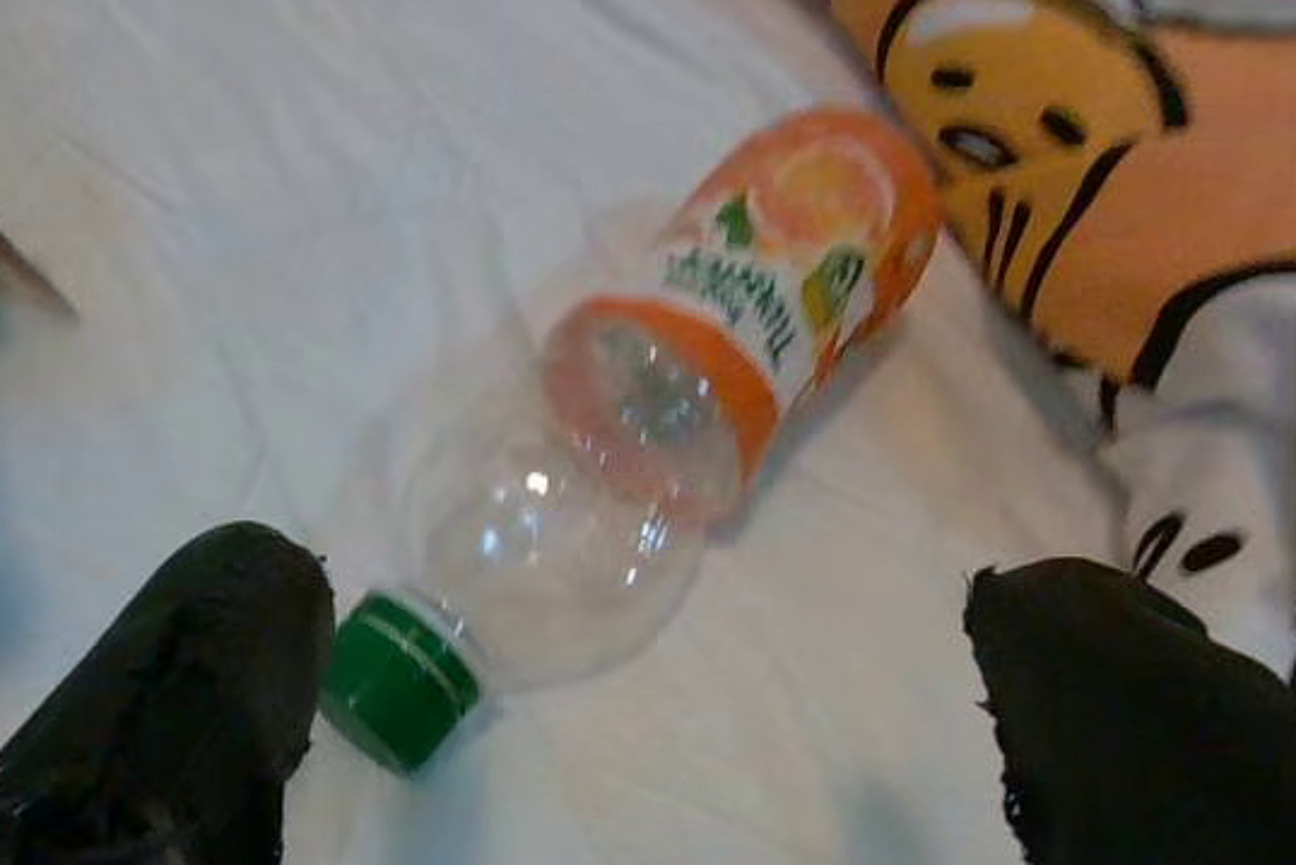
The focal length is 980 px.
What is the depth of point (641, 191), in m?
0.301
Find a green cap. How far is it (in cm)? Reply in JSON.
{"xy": [401, 685], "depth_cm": 18.7}
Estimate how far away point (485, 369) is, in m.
0.252
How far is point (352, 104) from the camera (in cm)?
30.2
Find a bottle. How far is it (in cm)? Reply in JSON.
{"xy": [562, 504], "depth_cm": 22.8}
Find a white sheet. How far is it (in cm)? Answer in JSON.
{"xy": [304, 162], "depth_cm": 28.4}
